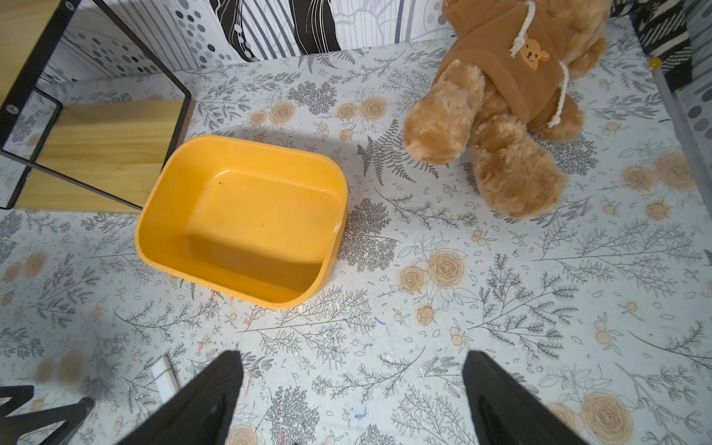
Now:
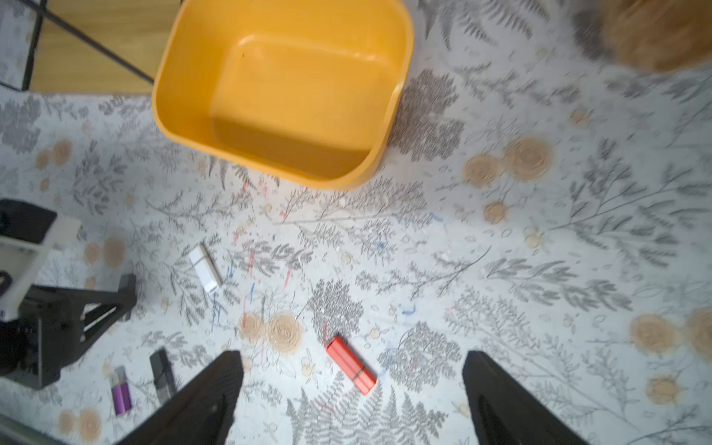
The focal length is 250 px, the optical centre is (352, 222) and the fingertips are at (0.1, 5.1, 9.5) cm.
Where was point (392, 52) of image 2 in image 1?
[337, 189]
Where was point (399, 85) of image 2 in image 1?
[341, 214]
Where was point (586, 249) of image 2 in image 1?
[498, 345]
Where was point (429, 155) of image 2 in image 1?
[371, 267]
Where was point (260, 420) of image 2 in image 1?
out of view
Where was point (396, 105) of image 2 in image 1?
[341, 227]
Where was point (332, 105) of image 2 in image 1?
[291, 225]
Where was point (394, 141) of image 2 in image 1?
[343, 255]
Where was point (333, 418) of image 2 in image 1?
out of view
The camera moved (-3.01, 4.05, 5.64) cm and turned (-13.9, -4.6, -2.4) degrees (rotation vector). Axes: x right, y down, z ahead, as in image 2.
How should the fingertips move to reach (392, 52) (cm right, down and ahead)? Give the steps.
In image 1: (337, 189)
Lens distortion: small, but non-square pixels can throw off triangulation
Estimated depth ≈ 24.6 cm
Right of the camera ≈ 4.0 cm
Down from the camera ≈ -15.6 cm
From the fingertips = (right, down, depth) - fingertips = (4.0, -15.6, 24.6) - (0.1, 5.1, 9.5) = (3.9, -20.7, 15.1) cm
Is that point where the fingertips would close? no
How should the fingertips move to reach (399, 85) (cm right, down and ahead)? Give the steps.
In image 1: (341, 214)
Lens distortion: small, but non-square pixels can throw off triangulation
Estimated depth ≈ 19.4 cm
Right of the camera ≈ 3.7 cm
Down from the camera ≈ -9.9 cm
From the fingertips = (right, down, depth) - fingertips = (3.7, -9.9, 19.4) - (0.1, 5.1, 9.5) = (3.6, -15.0, 9.9) cm
Is that point where the fingertips would close? no
